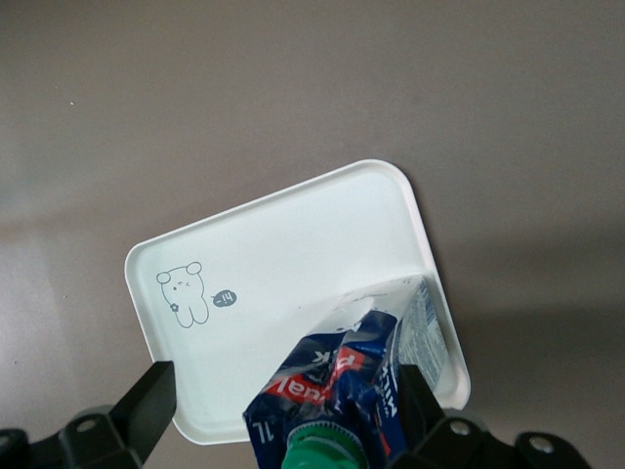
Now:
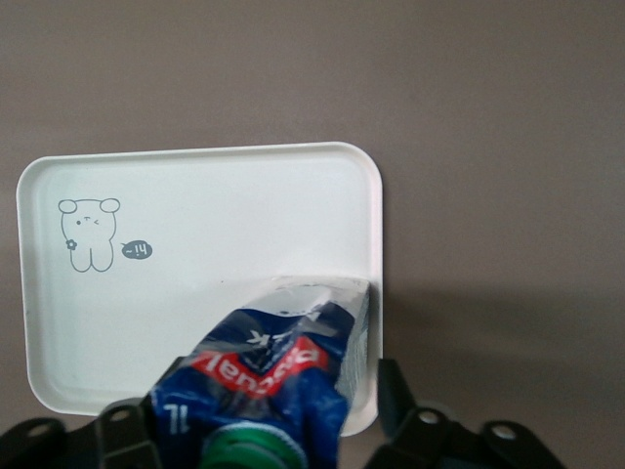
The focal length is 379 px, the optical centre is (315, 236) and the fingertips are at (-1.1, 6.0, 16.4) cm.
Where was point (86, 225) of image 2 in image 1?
[181, 289]
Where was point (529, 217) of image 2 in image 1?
[563, 171]
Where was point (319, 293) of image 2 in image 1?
[365, 304]
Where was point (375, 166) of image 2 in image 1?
[400, 171]
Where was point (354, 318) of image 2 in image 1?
[396, 317]
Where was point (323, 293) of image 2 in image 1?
[368, 303]
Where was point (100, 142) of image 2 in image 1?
[172, 219]
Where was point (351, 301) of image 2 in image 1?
[395, 302]
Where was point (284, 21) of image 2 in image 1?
[285, 71]
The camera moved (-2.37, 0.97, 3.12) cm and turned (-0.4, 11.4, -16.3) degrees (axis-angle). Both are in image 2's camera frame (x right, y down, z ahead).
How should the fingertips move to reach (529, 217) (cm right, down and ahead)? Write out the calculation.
Same point in image 1: (563, 171)
Lens distortion: small
Corrected for the turn = (563, 171) rotated by (0.4, -11.4, 16.3) degrees = (475, 230)
Parallax in x = 475 − 529 = -54 px
Pixels from centre = 475 − 315 = 160 px
Depth = (focal length × move right − pixels from centre × move ahead) ÷ parallax = (379 × (-2.37) − 160 × 3.12) ÷ (-54) = (-898.23 − 499.2) ÷ (-54) = -1397.43 ÷ (-54) = 25.9 cm
Right of the camera ≈ 14.8 cm
Down from the camera ≈ -1.3 cm
From the fingertips = (right, down, depth) − fingertips = (14.8, -1.3, 25.9) − (-1.1, 6.0, 16.4) = (15.9, -7.3, 9.5) cm
Between the fingers? no
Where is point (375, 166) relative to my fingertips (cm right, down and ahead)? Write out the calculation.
Same point in image 1: (400, 171)
Lens distortion: small
Corrected for the turn = (400, 171) rotated by (0.4, -11.4, 16.3) degrees = (339, 185)
Parallax in x = 339 − 375 = -36 px
Pixels from centre = 339 − 315 = 24 px
Depth = (focal length × move right − pixels from centre × move ahead) ÷ parallax = (379 × (-2.37) − 24 × 3.12) ÷ (-36) = (-898.23 − 74.88) ÷ (-36) = -973.11 ÷ (-36) = 27.0 cm
Right of the camera = (x − centre x) × depth ÷ focal length = (375 − 315) × 27.0 ÷ 379 = 4.3 cm
Down from the camera = (y − centre y) × depth ÷ focal length = (166 − 236) × 27.0 ÷ 379 = -5.0 cm
From the fingertips = (right, down, depth) − fingertips = (4.3, -5.0, 27.0) − (-1.1, 6.0, 16.4) = (5.4, -11.0, 10.6) cm
Between the fingers? no
